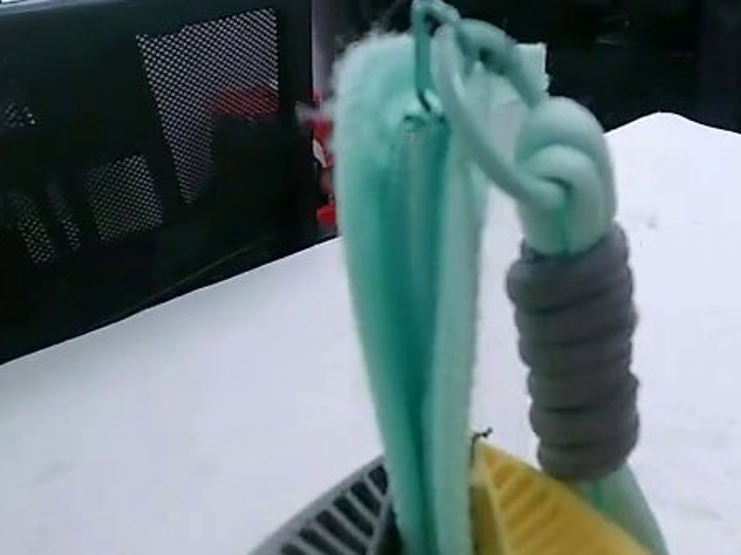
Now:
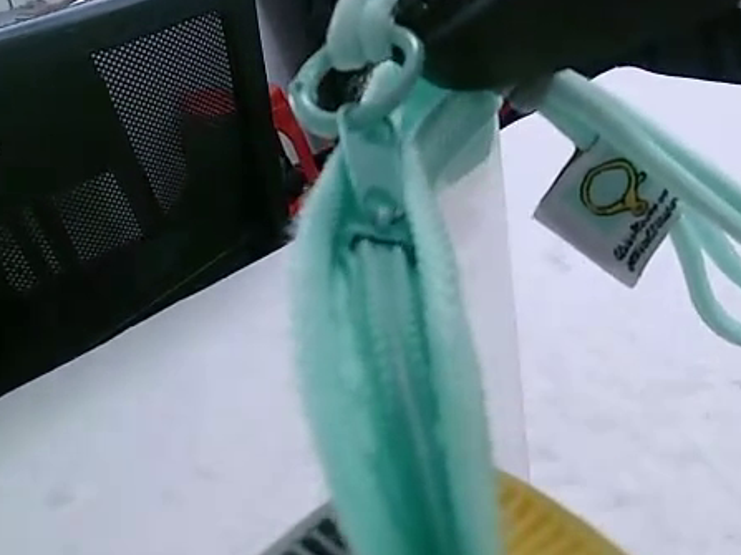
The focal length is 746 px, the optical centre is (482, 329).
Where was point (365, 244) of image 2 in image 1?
moved
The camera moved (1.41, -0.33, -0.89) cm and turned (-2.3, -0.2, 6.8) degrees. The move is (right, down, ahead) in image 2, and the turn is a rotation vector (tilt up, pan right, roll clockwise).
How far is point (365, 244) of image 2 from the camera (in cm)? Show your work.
Match in image 1: it moved, so can't triangulate
Depth ≈ 14.4 cm
